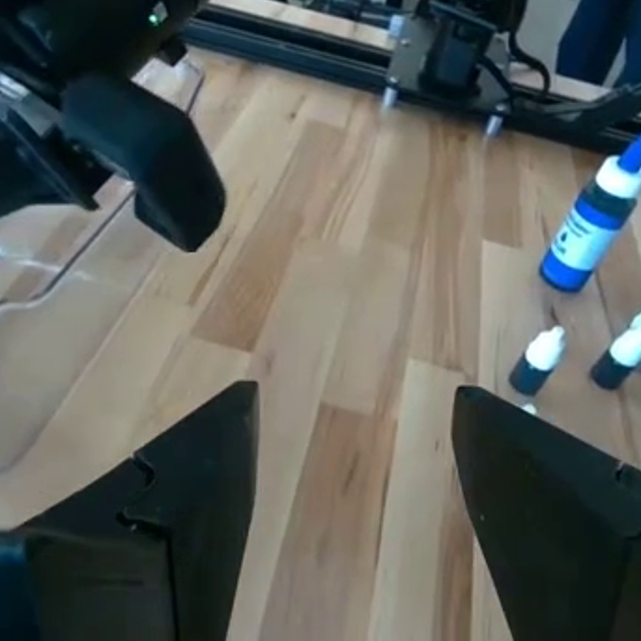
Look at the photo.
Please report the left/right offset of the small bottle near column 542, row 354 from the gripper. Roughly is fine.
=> Right by 5 inches
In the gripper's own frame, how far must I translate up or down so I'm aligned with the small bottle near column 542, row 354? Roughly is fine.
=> Down by 3 inches
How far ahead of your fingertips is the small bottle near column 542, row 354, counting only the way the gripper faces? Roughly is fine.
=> Around 9 inches
